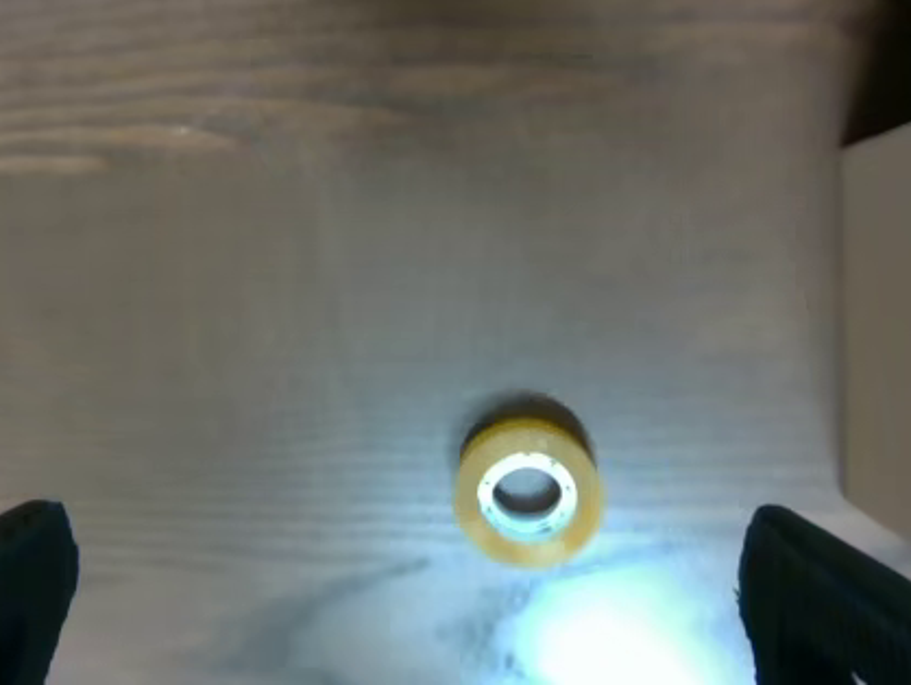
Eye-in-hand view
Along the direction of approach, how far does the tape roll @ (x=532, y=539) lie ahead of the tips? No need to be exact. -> 5 inches
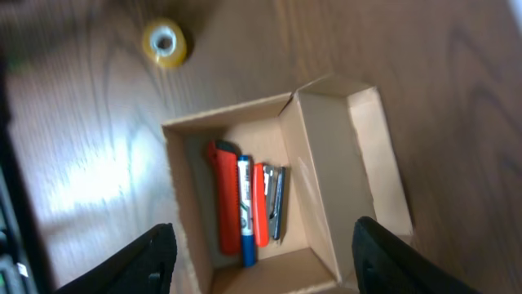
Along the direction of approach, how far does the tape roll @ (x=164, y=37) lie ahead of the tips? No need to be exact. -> 12 inches
